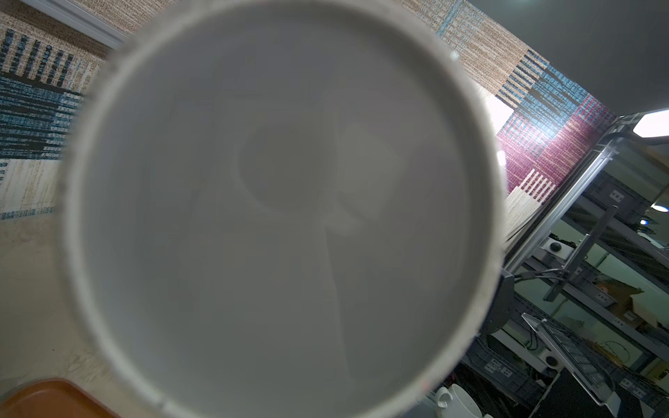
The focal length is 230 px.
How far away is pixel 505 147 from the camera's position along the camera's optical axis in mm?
655

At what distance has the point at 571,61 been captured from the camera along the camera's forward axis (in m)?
0.613

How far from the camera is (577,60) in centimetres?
61.1

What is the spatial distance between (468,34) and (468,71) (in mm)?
87

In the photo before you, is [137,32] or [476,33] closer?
[137,32]

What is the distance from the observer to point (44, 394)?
28.9cm

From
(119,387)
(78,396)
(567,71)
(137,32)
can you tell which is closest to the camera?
(78,396)

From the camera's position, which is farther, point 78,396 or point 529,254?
point 529,254

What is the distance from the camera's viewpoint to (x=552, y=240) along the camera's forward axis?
65.2 cm

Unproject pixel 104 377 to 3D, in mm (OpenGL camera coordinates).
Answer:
(-313, -239, -338)

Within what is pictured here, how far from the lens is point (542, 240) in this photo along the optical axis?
65.7cm

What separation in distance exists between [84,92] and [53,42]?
0.095 m

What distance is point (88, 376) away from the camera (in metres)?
0.328

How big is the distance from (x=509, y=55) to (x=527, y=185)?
0.335 meters

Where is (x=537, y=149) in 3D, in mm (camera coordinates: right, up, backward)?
(603, 135, -649)

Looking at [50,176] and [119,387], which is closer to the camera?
[119,387]

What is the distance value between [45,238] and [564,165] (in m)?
1.232

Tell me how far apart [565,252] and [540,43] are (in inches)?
20.45

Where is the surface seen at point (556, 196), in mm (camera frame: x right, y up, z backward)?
(653, 14, -648)

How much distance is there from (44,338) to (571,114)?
117.9cm

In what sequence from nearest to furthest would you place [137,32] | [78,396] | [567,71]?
[78,396], [137,32], [567,71]

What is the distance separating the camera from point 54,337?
1.118 ft

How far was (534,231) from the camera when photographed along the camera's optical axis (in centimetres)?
65.7
